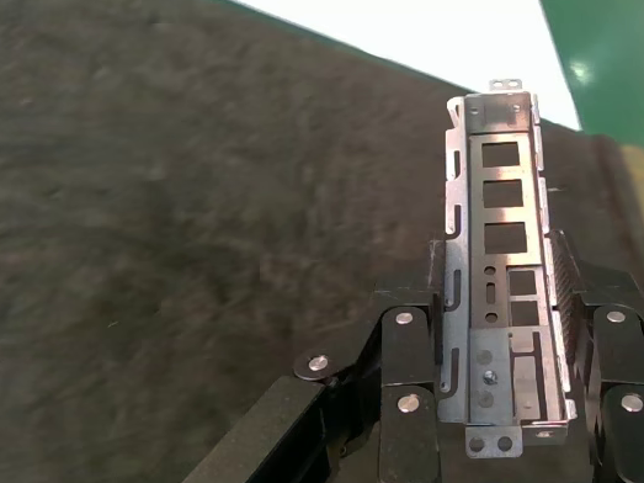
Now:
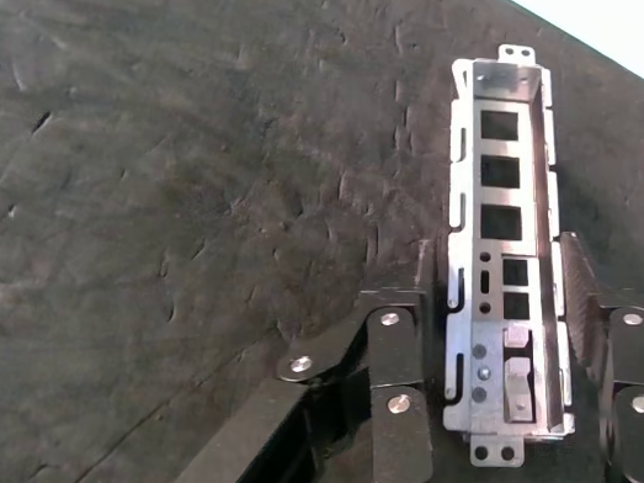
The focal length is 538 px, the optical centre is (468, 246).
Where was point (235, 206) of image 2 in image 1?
[165, 305]
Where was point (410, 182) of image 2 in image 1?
[327, 255]
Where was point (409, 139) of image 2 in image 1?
[322, 215]
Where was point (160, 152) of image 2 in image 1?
[89, 268]
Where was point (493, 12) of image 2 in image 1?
[389, 84]
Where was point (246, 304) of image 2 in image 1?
[186, 394]
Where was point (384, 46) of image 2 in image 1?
[289, 133]
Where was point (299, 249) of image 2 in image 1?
[230, 334]
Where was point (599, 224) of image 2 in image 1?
hidden
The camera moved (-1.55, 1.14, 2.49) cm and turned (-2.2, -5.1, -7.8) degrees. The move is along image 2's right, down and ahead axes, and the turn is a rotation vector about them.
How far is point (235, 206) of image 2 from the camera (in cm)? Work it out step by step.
Match in image 1: (165, 305)
Lens distortion: small
Without the rotation = (165, 305) rotated by (2.2, 5.1, 7.8) degrees = (222, 246)
Disparity in y = 246 - 206 = 40 px
Pixels from centre = 246 - 246 = 0 px
Depth = (focal length × move down - pixels from centre × move ahead) / disparity = (538 × 1.14 - 0 × 2.49) / 40 = (613.32 - 0) / 40 = 613.32 / 40 = 15.3 cm
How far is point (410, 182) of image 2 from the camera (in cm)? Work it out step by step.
Match in image 1: (327, 255)
Lens distortion: small
Without the rotation = (327, 255) rotated by (2.2, 5.1, 7.8) degrees = (378, 219)
Disparity in y = 219 - 182 = 37 px
Pixels from centre = 219 - 246 = -27 px
Depth = (focal length × move down - pixels from centre × move ahead) / disparity = (538 × 1.14 - (-27) × 2.49) / 37 = (613.32 - (-67.23)) / 37 = 680.55 / 37 = 18.4 cm
